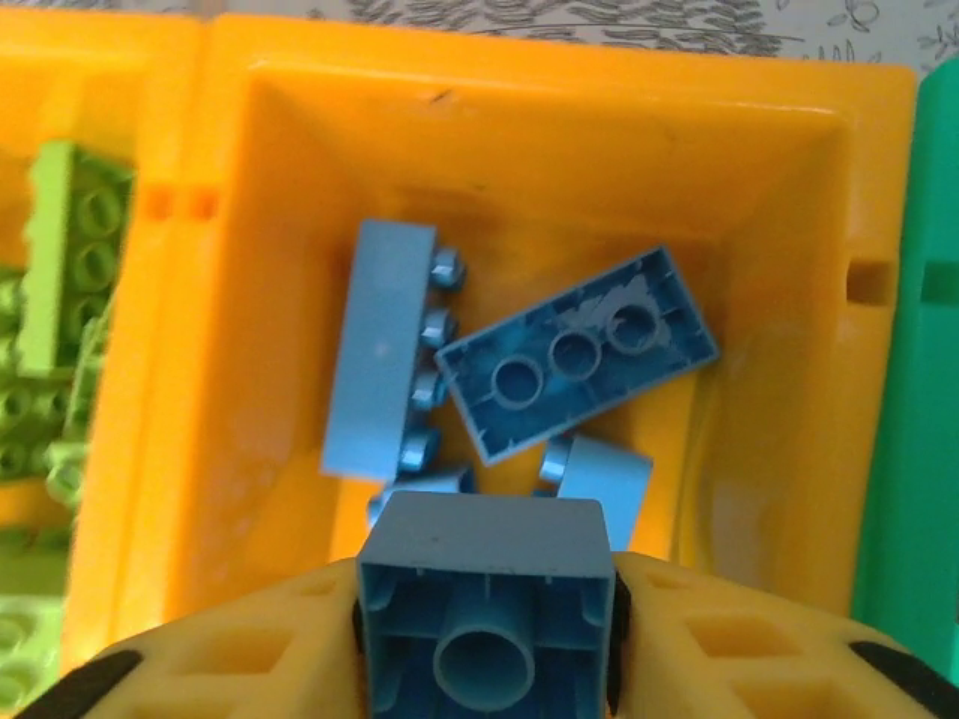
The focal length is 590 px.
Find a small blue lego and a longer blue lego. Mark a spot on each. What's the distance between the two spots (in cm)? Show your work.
Small blue lego: pixel (387, 385), depth: about 14.2 cm
Longer blue lego: pixel (618, 336), depth: about 14.6 cm
Offset across the image: about 5.8 cm
Depth offset = 14.6 - 14.2 = 0.4 cm
Distance = sqrt(offset across the image^2 + depth offset^2) = sqrt(5.8^2 + 0.4^2) = 5.8 cm
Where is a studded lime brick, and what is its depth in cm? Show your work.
Position in the image: (81, 190)
Opposite edges: (64, 367), (84, 151)
Span in pixels = sqrt((84 - 64)^2 + (367 - 151)^2) = 217 px
True span: about 5.8 cm
Distance from the camera = focal length * true span / span in pixels = 590 * 5.8 / 217 = 15.8 cm
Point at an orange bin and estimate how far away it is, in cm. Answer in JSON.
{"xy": [558, 161], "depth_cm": 12.3}
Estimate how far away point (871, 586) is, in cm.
8.8
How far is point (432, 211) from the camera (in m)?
0.16
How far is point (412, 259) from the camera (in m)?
0.14
